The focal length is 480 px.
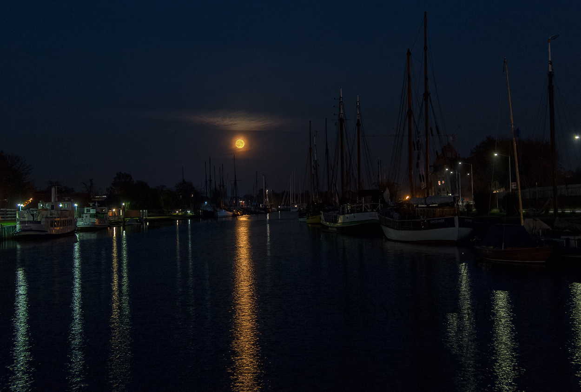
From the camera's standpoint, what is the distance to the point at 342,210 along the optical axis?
205 feet

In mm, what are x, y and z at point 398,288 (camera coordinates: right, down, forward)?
(4617, 3969, 20625)

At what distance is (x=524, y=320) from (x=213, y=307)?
10240mm

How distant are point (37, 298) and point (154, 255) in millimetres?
17679

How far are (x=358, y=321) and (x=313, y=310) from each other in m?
2.08

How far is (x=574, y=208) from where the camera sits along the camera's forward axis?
54.5m

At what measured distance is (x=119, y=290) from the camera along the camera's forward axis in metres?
21.3

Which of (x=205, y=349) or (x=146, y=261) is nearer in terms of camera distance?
(x=205, y=349)

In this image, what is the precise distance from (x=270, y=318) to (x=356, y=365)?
205 inches

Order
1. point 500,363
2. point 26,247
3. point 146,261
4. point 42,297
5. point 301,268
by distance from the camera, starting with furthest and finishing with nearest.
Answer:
point 26,247 > point 146,261 > point 301,268 > point 42,297 > point 500,363

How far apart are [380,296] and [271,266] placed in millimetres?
11271

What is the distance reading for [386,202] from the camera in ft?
191

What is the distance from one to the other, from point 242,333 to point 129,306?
245 inches

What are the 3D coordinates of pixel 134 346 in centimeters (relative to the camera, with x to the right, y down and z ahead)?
(-406, 390, 1250)

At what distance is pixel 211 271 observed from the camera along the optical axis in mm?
27625

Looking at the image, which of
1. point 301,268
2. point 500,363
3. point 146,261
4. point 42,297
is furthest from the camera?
point 146,261

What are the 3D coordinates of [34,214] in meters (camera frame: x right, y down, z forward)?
(-31.38, 2.22, 58.84)

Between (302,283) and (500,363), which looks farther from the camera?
(302,283)

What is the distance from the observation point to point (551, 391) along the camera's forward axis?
9.10 m

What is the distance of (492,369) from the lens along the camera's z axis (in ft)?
33.7

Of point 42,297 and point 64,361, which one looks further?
point 42,297

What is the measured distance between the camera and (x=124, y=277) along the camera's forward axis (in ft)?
83.7

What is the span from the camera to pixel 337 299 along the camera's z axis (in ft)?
60.8
